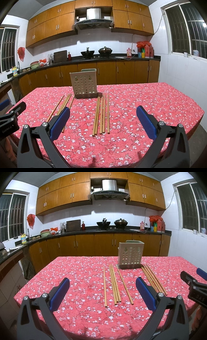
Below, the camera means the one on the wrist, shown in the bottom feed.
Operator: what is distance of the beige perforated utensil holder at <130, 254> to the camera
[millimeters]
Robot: I'd estimate 384 mm.
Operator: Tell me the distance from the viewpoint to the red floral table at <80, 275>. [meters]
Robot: About 0.364 m.
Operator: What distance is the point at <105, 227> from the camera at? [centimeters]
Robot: Around 161.3 cm.
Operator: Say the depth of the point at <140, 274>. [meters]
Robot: The point at <140, 274> sits about 0.349 m away.
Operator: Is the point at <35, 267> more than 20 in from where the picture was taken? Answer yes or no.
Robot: yes
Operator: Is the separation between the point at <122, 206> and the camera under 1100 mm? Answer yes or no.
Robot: no
